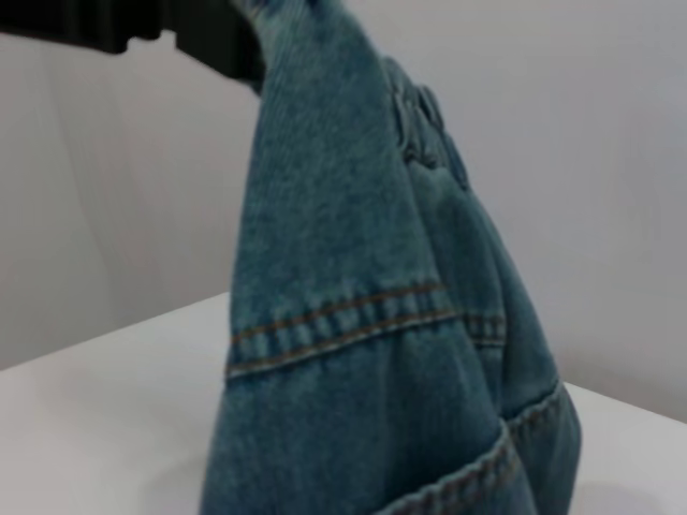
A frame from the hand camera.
> Depth to the surface at (37, 351), please. Give it in millimetres. Roughly is fine. Just the number.
1226
> The surface at (159, 243): less than 700 mm from camera?
Nope.
> Tell me the distance from the viewpoint to the surface at (28, 340). Give it in millimetres. Roughly is fine. Just the number.
1215
> I'd like to know the distance between the surface at (37, 351) and the surface at (72, 159). Give it in millimetres. Roughly is fine. Just the number.
365
> What's the depth to the surface at (669, 408), in millimetres? Roughly is fine. Just the number.
396
> Guess how far the surface at (76, 172) is from the lens. Give it in millimetres. Roughly is fine. Just the number.
1198
> what's the real distance the surface at (28, 340) to the surface at (76, 172)
Give it in millimetres. Roughly is fine. Just the number.
325
